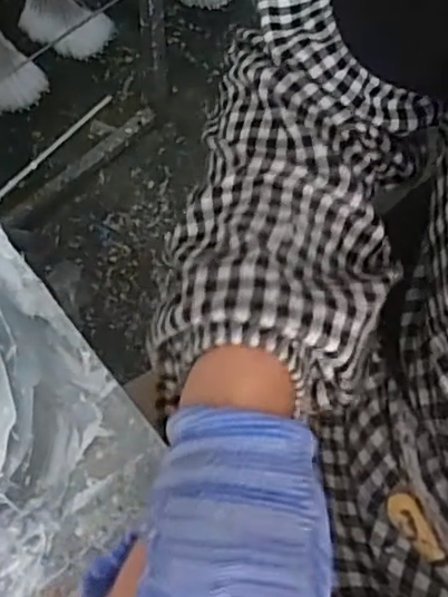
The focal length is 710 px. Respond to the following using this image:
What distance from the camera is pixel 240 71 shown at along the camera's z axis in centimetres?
35.6

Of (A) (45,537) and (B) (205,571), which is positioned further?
(A) (45,537)

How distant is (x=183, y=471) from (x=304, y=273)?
103mm

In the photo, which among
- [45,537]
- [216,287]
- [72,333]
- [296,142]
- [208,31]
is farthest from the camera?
[208,31]

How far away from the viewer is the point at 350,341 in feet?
0.97

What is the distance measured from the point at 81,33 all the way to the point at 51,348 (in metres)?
0.88

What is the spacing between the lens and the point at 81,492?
425mm

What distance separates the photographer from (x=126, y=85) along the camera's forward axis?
54.86 inches

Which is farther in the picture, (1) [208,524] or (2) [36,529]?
(2) [36,529]

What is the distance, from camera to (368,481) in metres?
0.48

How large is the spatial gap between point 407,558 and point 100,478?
196 mm

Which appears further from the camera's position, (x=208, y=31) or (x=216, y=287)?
(x=208, y=31)

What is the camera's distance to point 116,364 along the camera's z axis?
1175 mm

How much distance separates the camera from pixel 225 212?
0.32 metres

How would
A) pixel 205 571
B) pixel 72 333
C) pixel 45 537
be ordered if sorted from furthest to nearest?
pixel 72 333 > pixel 45 537 > pixel 205 571

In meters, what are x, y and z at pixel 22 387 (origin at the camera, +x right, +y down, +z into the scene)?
(-0.126, 0.054, 0.448)

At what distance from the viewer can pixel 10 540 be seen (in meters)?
0.41

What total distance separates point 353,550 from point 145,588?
11.52 inches

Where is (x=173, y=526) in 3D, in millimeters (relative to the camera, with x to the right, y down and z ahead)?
(-17, 70, 239)

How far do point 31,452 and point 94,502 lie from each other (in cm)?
4.7

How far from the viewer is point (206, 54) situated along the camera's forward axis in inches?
57.14

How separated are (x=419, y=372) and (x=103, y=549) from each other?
202 mm

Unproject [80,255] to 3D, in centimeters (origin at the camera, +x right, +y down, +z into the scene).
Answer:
(-25.3, -7.6, 123.9)
